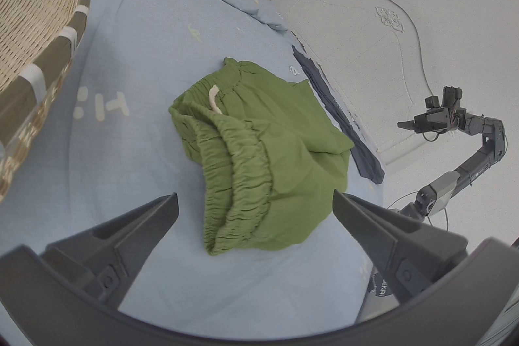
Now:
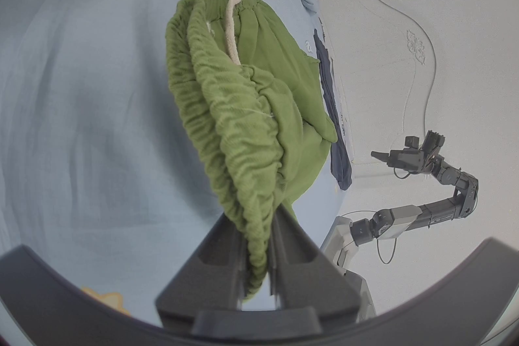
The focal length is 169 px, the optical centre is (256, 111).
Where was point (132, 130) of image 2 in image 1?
[188, 249]
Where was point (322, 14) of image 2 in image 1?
[292, 26]
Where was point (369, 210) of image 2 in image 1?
[410, 192]
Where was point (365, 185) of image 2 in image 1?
[398, 167]
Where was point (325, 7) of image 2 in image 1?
[293, 19]
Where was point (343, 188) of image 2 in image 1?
[378, 182]
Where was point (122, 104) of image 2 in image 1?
[172, 235]
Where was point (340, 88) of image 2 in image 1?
[337, 88]
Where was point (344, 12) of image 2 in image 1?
[312, 16]
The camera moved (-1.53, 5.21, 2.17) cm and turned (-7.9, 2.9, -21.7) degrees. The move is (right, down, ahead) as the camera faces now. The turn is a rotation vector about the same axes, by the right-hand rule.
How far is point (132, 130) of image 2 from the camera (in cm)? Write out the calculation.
Same point in image 1: (188, 249)
Lens distortion: too large to triangulate
Depth by eye ~ 8.9 cm
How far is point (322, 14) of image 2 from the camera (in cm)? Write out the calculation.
Same point in image 1: (292, 26)
Lens distortion: too large to triangulate
Depth by eye ~ 111.8 cm
